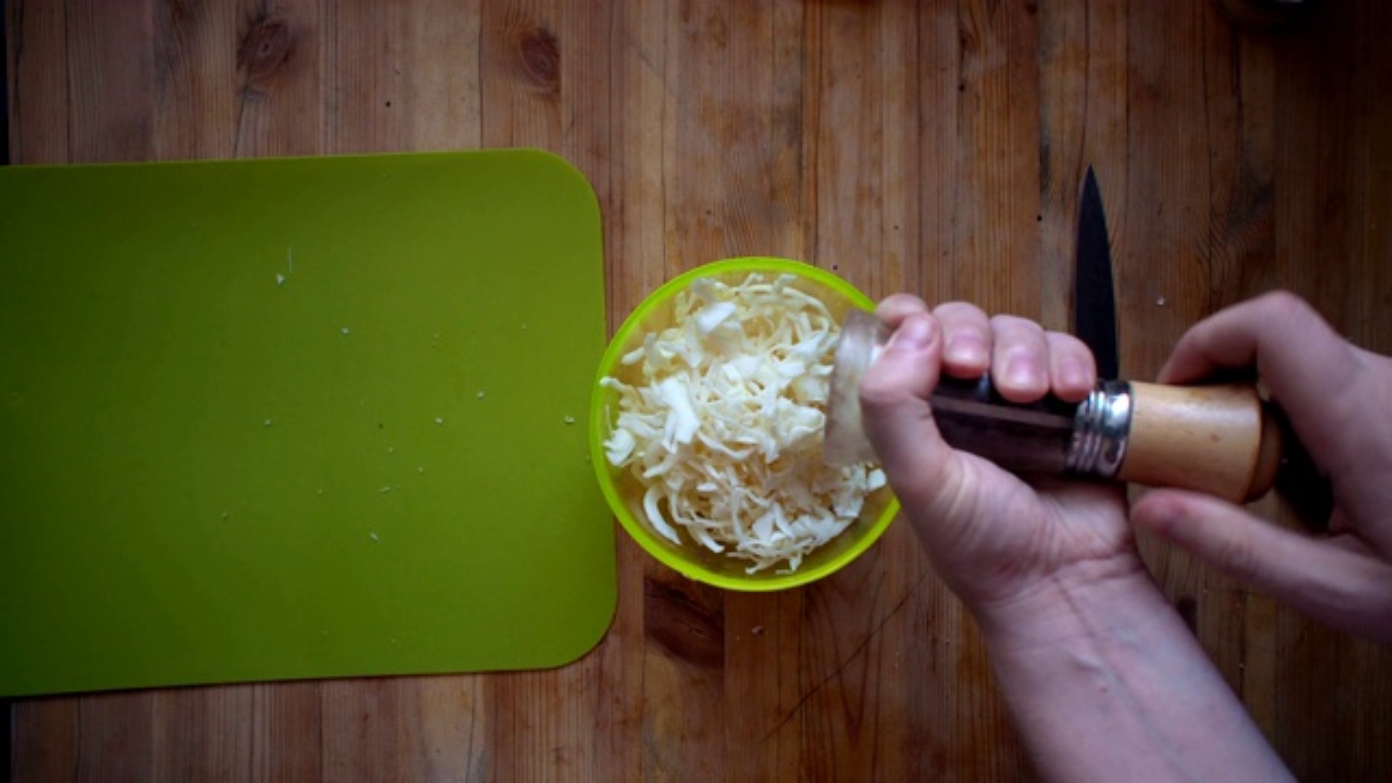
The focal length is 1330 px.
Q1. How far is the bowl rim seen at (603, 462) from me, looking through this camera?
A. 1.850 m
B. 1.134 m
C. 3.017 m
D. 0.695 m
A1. D. 0.695 m

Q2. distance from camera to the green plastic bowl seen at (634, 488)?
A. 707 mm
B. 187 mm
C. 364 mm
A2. A. 707 mm

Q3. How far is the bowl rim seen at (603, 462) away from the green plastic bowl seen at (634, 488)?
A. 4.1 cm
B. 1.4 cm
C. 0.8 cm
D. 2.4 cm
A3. D. 2.4 cm

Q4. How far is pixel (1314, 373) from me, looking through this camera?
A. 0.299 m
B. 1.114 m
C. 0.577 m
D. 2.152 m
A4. C. 0.577 m

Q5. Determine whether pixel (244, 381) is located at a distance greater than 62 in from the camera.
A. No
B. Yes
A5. A. No

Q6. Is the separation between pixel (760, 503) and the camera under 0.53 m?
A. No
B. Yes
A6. A. No

